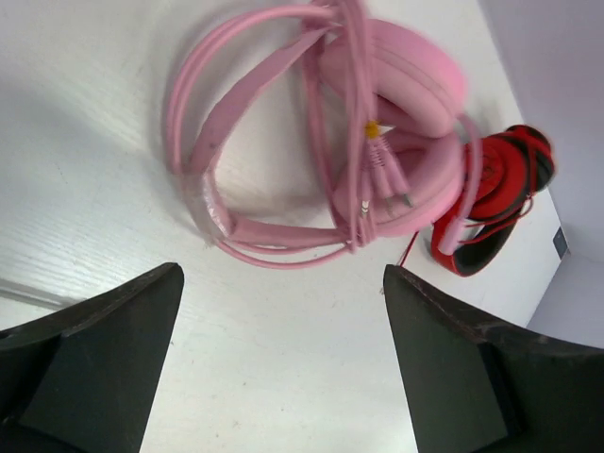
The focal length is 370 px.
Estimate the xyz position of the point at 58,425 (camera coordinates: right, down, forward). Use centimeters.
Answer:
(-4.9, 4.0, 7.5)

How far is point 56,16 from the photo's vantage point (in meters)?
0.179

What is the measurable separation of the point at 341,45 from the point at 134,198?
0.540 ft

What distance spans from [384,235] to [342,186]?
50 millimetres

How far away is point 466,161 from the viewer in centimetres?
39.6

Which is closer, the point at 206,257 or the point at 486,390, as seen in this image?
the point at 486,390

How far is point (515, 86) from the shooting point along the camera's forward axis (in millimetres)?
455

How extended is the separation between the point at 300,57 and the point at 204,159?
10.6 cm

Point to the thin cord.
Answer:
[354,85]

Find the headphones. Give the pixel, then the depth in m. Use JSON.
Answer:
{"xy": [415, 75], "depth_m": 0.230}

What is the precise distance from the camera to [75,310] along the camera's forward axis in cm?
9.6

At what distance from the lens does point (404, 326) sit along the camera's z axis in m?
0.121

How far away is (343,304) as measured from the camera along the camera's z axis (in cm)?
39.4

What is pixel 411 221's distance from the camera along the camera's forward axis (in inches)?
10.87

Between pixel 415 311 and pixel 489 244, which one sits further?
pixel 489 244

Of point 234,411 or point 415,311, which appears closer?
point 415,311

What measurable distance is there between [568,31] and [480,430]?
1.437 ft

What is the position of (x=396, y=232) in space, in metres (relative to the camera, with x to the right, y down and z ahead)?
(0.078, 0.002, 0.283)

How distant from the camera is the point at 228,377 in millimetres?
331
